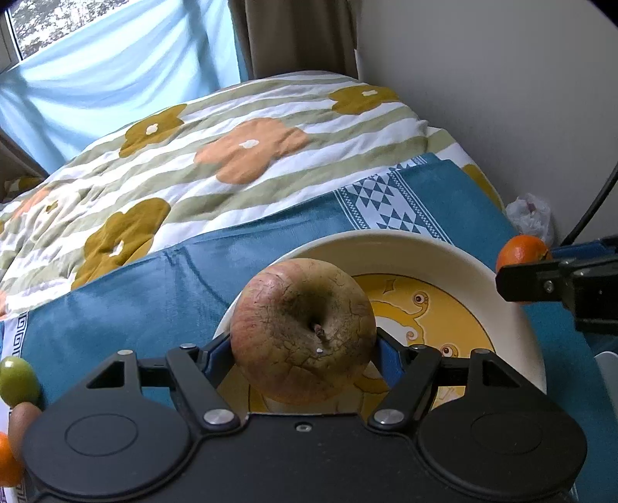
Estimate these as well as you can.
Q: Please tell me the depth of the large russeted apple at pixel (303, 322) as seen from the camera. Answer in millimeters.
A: Maybe 121 millimeters.
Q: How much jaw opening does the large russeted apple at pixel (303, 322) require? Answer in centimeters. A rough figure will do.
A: roughly 7 centimeters
